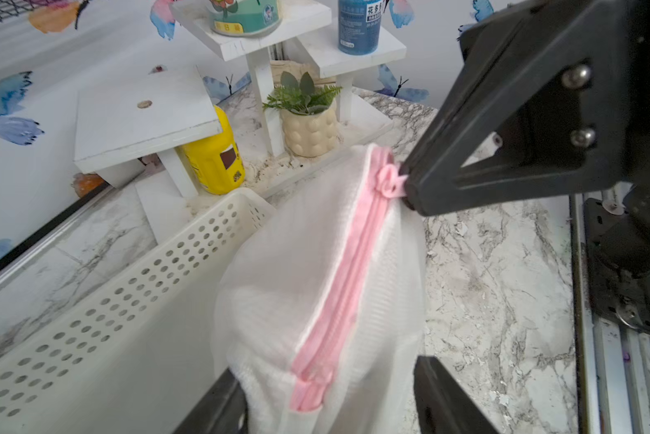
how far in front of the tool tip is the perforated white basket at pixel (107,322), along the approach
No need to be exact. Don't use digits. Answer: six inches
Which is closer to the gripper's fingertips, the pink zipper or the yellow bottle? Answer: the pink zipper
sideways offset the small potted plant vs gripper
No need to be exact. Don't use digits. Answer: two inches left
